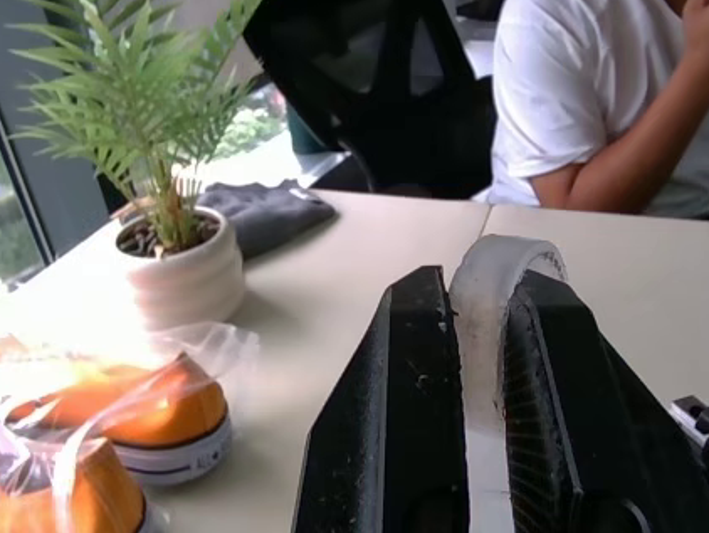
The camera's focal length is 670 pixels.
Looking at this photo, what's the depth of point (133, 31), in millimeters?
Point (133, 31) sits about 381 mm away.

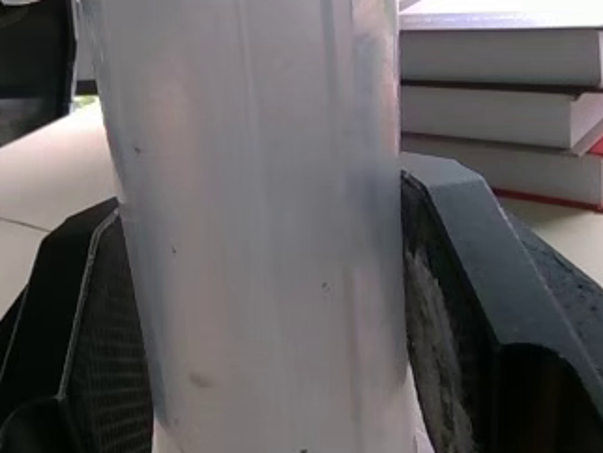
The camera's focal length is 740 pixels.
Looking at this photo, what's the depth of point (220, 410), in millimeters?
Point (220, 410) sits about 91 mm away.

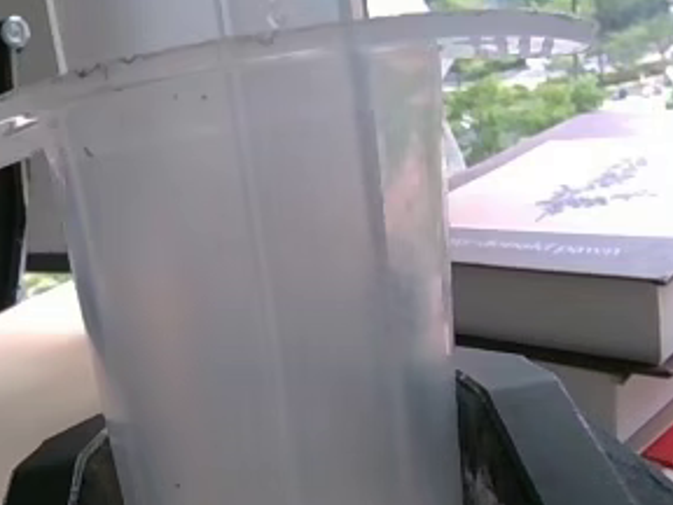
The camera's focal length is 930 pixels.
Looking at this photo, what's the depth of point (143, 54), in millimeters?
Point (143, 54) sits about 79 mm away.

